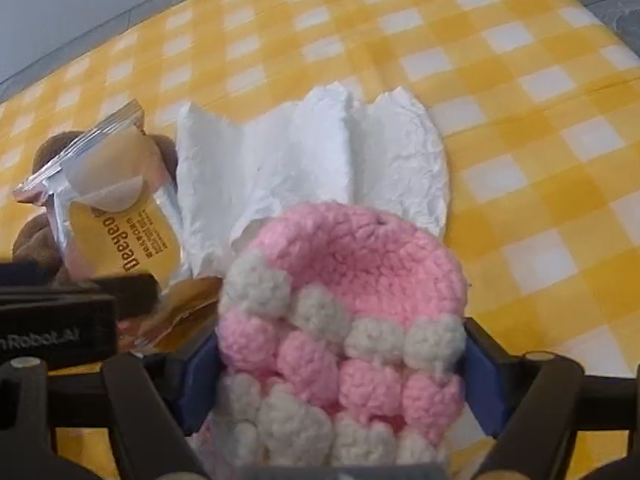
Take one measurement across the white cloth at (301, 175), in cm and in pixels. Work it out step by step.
Real span ≈ 15.0 cm
Opposite edges: (178, 193), (445, 156)
Span in the image = √((445 − 178)² + (193 − 156)²) = 270 px
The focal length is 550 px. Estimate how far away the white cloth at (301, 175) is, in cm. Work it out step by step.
Distance = focal length × real span / span in the image = 550 × 15.0 / 270 = 30.6 cm
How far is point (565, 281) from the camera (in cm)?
25.0
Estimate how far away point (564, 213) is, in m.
0.272
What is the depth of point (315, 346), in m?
0.117
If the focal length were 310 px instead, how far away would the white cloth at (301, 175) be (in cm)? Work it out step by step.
Distance = focal length × real span / span in the image = 310 × 15.0 / 270 = 17.2 cm
